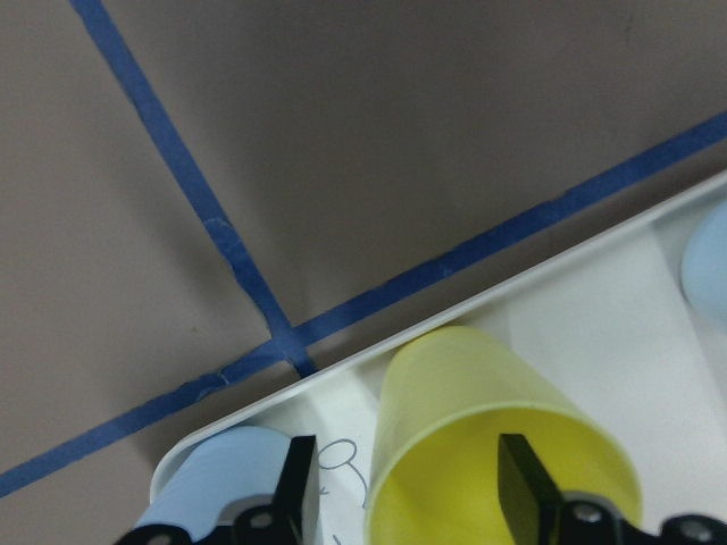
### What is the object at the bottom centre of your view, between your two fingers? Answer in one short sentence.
It is a yellow cup.

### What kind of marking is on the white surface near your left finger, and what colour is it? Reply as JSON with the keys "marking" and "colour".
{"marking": "line drawing", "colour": "black"}

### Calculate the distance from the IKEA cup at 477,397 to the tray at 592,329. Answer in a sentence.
The straight-line distance between the IKEA cup at 477,397 and the tray at 592,329 is 10.0 cm.

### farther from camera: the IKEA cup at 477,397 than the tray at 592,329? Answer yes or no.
no

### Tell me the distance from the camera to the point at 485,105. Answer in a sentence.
The distance from the camera to the point at 485,105 is 20.1 cm.

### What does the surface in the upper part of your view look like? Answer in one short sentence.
It is a plain brownish-grey surface with strips of blue tape across it.

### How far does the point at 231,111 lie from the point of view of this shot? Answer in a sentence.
Measured from the camera, the point at 231,111 is 19.8 cm away.

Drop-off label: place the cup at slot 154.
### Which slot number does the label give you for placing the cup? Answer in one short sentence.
The label says slot 154.

